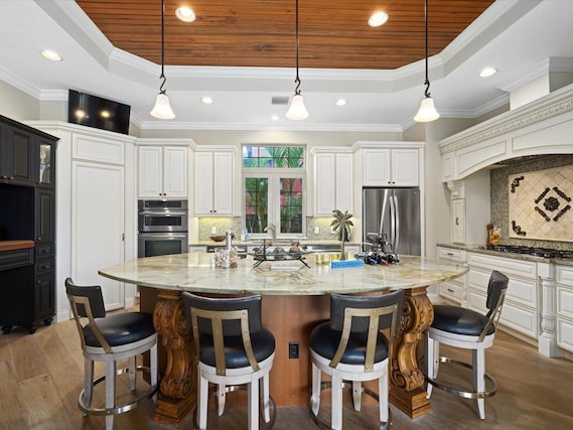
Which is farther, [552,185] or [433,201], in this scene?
[433,201]

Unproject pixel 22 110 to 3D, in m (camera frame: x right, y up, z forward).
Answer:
(-3.42, 1.35, 3.46)

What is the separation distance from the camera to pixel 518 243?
154 inches

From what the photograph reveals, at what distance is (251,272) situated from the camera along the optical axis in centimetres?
205

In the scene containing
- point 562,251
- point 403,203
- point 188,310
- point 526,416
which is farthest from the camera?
point 403,203

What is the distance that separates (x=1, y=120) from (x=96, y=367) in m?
2.66

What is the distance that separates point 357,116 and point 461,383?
3.90 meters

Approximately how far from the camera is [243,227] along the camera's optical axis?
522 cm

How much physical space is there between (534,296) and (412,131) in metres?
3.08

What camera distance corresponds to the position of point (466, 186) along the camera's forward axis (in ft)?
14.2

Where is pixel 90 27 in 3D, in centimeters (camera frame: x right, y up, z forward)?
(-200, 190, 276)

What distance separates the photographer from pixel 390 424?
181cm

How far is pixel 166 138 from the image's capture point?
183 inches

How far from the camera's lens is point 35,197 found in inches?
124

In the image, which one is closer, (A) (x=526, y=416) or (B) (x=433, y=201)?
(A) (x=526, y=416)

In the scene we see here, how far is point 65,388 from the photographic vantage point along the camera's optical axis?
216 cm

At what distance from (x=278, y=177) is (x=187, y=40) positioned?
2782 millimetres

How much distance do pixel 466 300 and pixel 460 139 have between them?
7.47ft

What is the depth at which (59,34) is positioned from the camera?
256 cm

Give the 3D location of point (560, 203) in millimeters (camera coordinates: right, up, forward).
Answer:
(3135, 126, 3367)

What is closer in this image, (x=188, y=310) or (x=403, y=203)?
(x=188, y=310)

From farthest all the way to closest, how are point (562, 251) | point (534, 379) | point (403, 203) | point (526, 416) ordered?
point (403, 203), point (562, 251), point (534, 379), point (526, 416)

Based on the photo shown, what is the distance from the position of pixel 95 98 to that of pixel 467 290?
5800 millimetres
